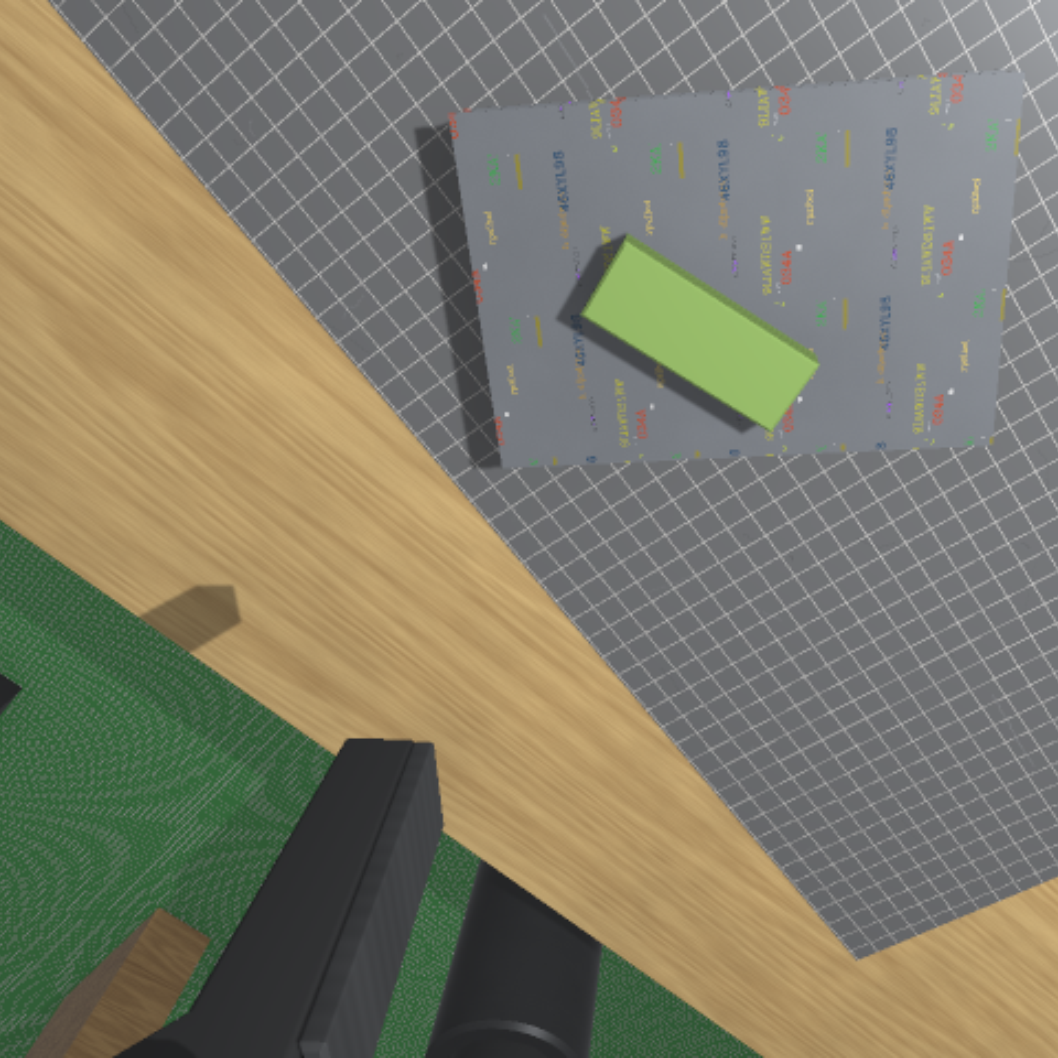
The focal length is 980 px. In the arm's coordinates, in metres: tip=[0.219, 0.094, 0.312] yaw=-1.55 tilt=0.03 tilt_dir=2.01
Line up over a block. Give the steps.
Block: at (699, 333)
Where the gripper would land: (726, 283)
Gap right in the image ≈ -0.009 m
Gap up in the image ≈ -0.014 m
Image right, in the arm's axes = (cos(yaw), sin(yaw)) = (cos(-1.55), sin(-1.55)) = (0.021, -1.000)
Image up, in the arm's axes = (-sin(yaw), cos(yaw)) = (1.000, 0.021)
Move = gap right · image right + gap up · image up = -0.009 · (0.021, -1.000) + (-0.014) · (1.000, 0.021) = (-0.014, 0.009) m
Target = tip + move = (0.219, 0.094) + (-0.014, 0.009) = (0.205, 0.103) m
Length of the move = √((-0.014)² + 0.009²) = 0.017 m
Already lined up (within 0.02 m)? 0.017 < 0.02, so yes
